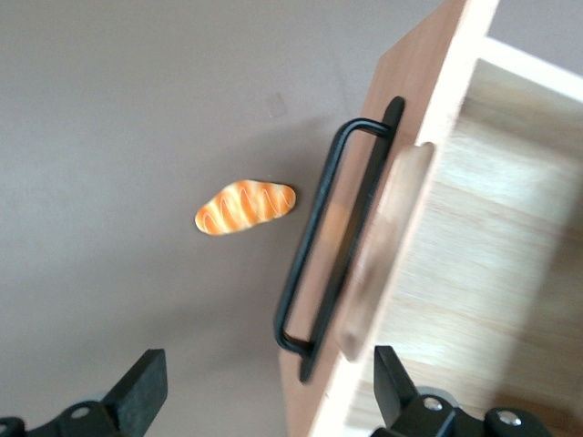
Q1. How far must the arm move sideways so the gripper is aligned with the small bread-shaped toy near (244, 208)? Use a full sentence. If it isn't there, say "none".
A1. The sideways correction needed to align the end effector with the small bread-shaped toy near (244, 208) is 5.0 cm left.

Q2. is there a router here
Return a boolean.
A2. False

